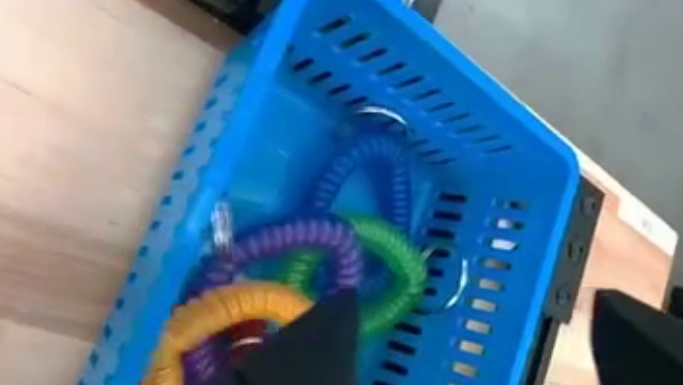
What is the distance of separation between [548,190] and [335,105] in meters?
0.074

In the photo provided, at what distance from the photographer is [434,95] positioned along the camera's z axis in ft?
0.599

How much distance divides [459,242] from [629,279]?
0.160 meters

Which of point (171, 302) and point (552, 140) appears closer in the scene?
point (171, 302)

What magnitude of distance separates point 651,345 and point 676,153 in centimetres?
216.5

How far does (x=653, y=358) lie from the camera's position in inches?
3.06

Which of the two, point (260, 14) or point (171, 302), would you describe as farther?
point (260, 14)

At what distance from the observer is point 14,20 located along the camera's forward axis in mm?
163

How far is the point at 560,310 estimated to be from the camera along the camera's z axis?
0.813 feet

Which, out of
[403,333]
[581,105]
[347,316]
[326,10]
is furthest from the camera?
[581,105]

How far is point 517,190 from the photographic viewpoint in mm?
208

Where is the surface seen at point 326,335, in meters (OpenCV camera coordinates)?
(-0.002, 0.019, 0.086)

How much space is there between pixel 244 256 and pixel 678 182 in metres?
2.131

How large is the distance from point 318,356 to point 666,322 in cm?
4.8

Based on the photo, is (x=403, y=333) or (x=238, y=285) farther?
(x=403, y=333)

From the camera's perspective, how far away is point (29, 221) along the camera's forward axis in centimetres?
16.6

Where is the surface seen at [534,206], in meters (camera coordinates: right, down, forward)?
(0.064, 0.004, 0.201)

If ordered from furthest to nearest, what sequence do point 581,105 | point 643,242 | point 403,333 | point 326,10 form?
point 581,105 → point 643,242 → point 403,333 → point 326,10

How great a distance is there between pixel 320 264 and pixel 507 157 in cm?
7.1

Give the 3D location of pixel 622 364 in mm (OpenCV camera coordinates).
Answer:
(41, 25, 87)

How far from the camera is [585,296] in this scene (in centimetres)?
30.0

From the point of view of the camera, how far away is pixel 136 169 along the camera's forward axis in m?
0.180

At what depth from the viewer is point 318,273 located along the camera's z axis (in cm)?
18.9
